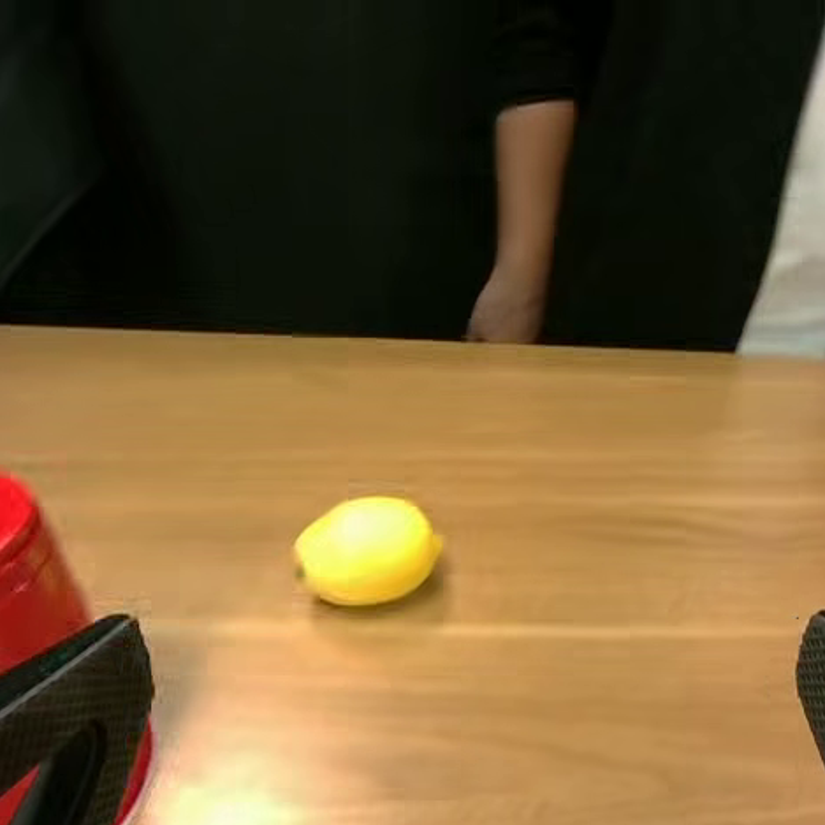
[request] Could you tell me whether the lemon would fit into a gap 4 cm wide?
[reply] no
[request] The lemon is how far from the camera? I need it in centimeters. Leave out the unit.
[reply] 30.8
